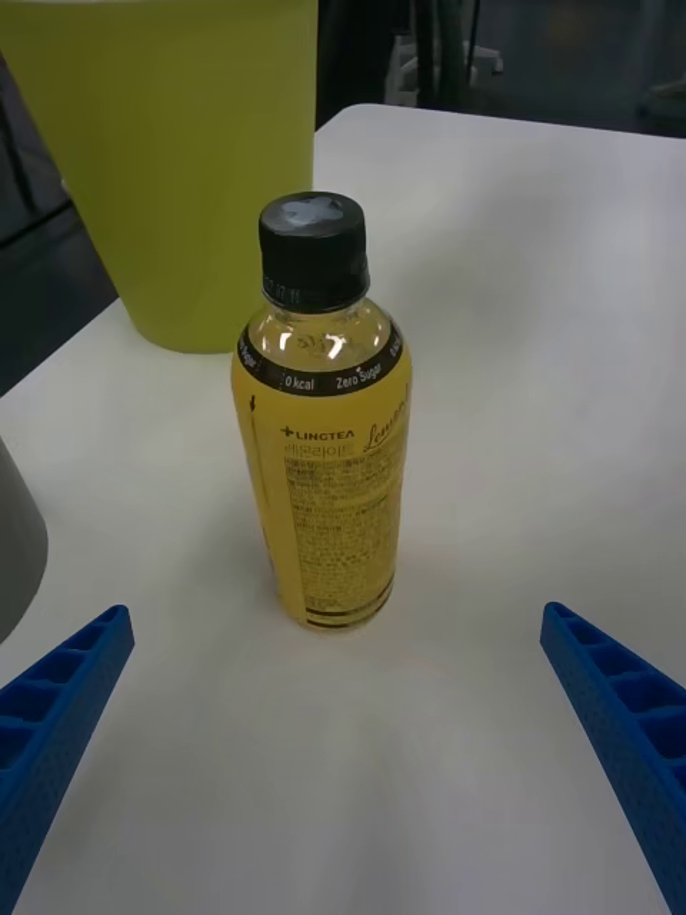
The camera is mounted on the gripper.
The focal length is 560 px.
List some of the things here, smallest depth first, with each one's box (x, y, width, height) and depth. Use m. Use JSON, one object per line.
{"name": "yellow beverage bottle", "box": [233, 192, 179, 438], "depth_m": 0.168}
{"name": "yellow beverage bottle", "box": [0, 0, 316, 352], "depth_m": 0.307}

